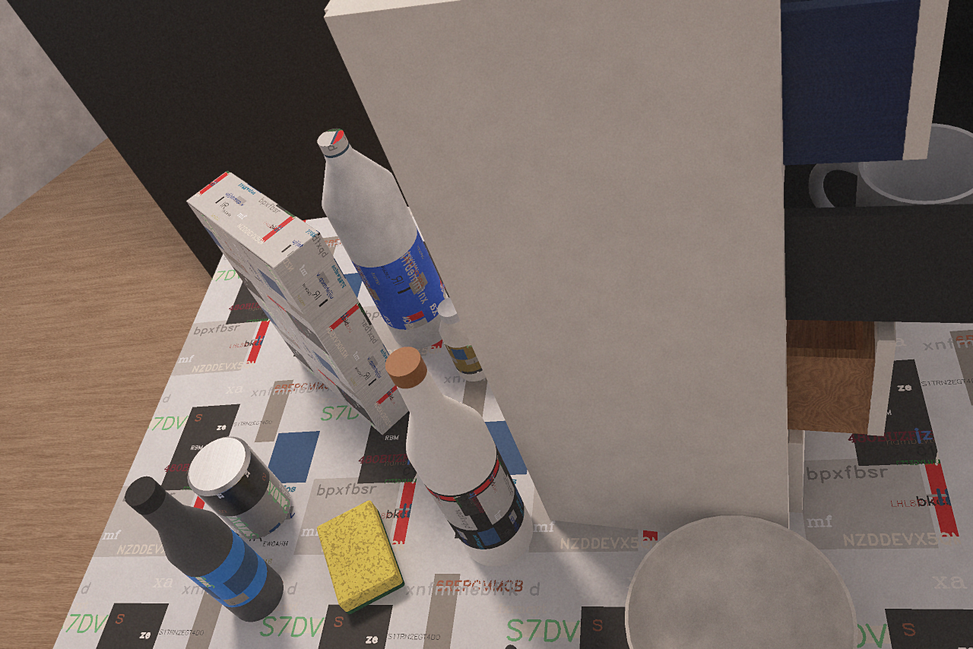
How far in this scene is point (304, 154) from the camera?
1.999 metres

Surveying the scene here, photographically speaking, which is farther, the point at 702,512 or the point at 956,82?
the point at 702,512

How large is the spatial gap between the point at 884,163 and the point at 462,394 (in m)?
0.578

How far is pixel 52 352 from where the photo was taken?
2.515 m

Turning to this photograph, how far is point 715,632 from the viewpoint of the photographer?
777mm

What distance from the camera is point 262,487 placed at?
943mm

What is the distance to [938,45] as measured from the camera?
0.424 metres

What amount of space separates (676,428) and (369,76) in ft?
1.254

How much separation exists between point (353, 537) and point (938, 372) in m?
0.639

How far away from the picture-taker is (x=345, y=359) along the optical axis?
93.5cm

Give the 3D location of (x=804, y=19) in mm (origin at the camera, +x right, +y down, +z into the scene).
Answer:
(161, -155, 433)

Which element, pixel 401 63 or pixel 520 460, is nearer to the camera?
pixel 401 63

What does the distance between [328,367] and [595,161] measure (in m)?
0.564

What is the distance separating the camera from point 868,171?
0.583 meters

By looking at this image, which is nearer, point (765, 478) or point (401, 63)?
point (401, 63)

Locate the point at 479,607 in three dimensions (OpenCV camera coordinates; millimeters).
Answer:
(-7, 284, 858)

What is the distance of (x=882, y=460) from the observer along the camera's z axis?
0.843m
